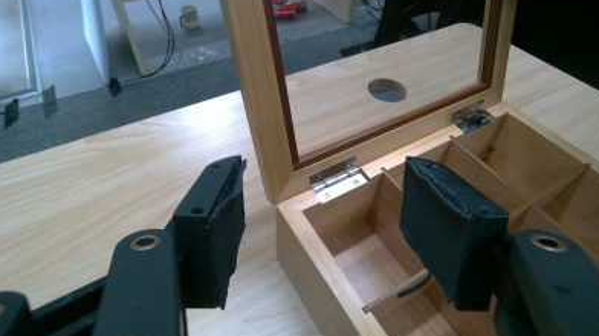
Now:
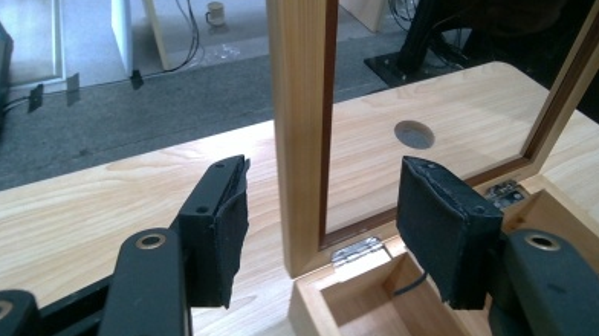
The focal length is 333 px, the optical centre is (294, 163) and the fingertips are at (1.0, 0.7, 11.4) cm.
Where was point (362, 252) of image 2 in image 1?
[340, 177]
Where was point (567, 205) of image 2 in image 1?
[530, 123]
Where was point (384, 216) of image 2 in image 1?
[357, 140]
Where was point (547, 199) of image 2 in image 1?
[512, 121]
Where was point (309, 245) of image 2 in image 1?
[285, 173]
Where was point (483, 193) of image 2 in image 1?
[450, 119]
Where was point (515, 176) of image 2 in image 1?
[480, 103]
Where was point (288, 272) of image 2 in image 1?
[268, 200]
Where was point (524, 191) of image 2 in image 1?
[490, 116]
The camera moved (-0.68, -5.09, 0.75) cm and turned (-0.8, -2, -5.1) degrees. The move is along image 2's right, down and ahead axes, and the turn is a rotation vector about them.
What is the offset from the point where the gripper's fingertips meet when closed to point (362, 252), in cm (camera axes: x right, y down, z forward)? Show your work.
In image 1: (340, 177)
Lens distortion: small
Without the rotation = (340, 177) rotated by (0.8, 2, 5.1) degrees = (351, 177)
Disparity in y = 177 - 252 = -75 px
Pixels from centre = 177 - 163 = 14 px
Depth = (focal length * move down - pixels from centre * move ahead) / disparity = (333 * (-5.09) - 14 * 0.75) / (-75) = (-1694.97 - 10.5) / (-75) = -1705.47 / (-75) = 22.7 cm
Right of the camera = (x - centre x) * depth / focal length = (362 - 294) * 22.7 / 333 = 4.6 cm
Down from the camera = (y - centre y) * depth / focal length = (252 - 163) * 22.7 / 333 = 6.1 cm
From the fingertips = (right, down, depth) - fingertips = (4.6, 6.1, 22.7) - (1.0, 0.7, 11.4) = (3.6, 5.4, 11.3) cm
Would the fingertips close on that exact spot? no
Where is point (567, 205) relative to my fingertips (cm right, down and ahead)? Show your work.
In image 1: (530, 123)
Lens distortion: small
Without the rotation = (530, 123) rotated by (0.8, 2, 5.1) degrees = (551, 139)
Disparity in y = 139 - 205 = -66 px
Pixels from centre = 139 - 163 = -24 px
Depth = (focal length * move down - pixels from centre * move ahead) / disparity = (333 * (-5.09) - (-24) * 0.75) / (-66) = (-1694.97 - (-18)) / (-66) = -1676.97 / (-66) = 25.4 cm
Right of the camera: about 21.1 cm
Down from the camera: about 3.2 cm
From the fingertips = (right, down, depth) - fingertips = (21.1, 3.2, 25.4) - (1.0, 0.7, 11.4) = (20.1, 2.5, 14.0) cm
Would the fingertips close on that exact spot? no
